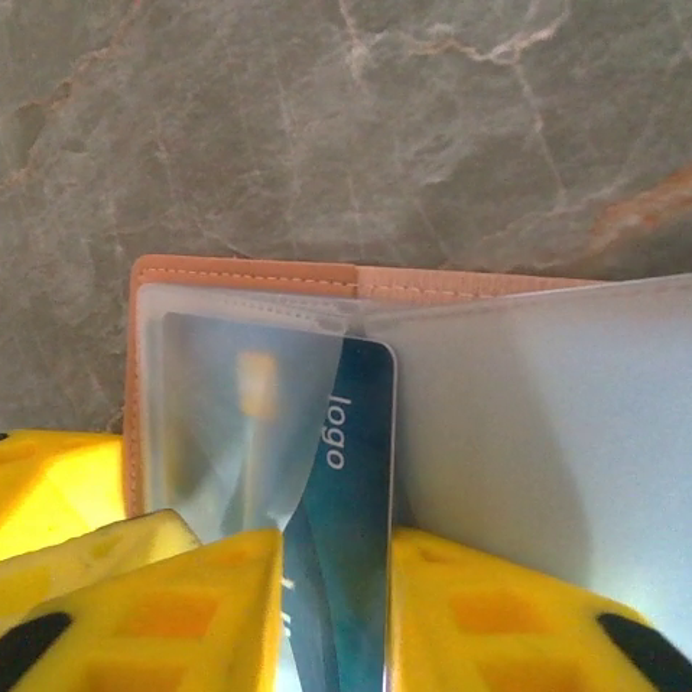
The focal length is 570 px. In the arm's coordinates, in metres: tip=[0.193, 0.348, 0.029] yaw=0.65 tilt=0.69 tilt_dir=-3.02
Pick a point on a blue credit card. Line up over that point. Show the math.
Blue credit card: pixel (353, 461)
Where the gripper would land: (333, 554)
Error right in the picture ≈ 0.004 m
Error up in the picture ≈ 0.017 m
Picture right, in the arm's axes = (cos(yaw), sin(yaw)) = (cos(0.65), sin(0.65)) = (0.796, 0.605)
Picture up, in the arm's axes = (-sin(yaw), cos(yaw)) = (-0.605, 0.796)
Move = error right · picture right + error up · picture up = 0.004 · (0.796, 0.605) + 0.017 · (-0.605, 0.796) = (-0.007, 0.016) m
Goal = tip + move = (0.193, 0.348) + (-0.007, 0.016) = (0.186, 0.364) m
Length of the move = √((-0.007)² + 0.016²) = 0.017 m
Already lined up (within 0.02 m)? 0.017 < 0.02, so yes
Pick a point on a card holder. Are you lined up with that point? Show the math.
Card holder: pixel (239, 270)
Where the gripper would land: (333, 554)
Error right in the picture ≈ -0.031 m
Error up in the picture ≈ 0.046 m
Picture right, in the arm's axes = (cos(yaw), sin(yaw)) = (cos(0.65), sin(0.65)) = (0.796, 0.605)
Picture up, in the arm's axes = (-sin(yaw), cos(yaw)) = (-0.605, 0.796)
Move = error right · picture right + error up · picture up = -0.031 · (0.796, 0.605) + 0.046 · (-0.605, 0.796) = (-0.053, 0.018) m
Goal = tip + move = (0.193, 0.348) + (-0.053, 0.018) = (0.140, 0.366) m
Length of the move = √((-0.053)² + 0.018²) = 0.056 m
Lined up (within 0.02 m)? 0.056 ≥ 0.02, so no
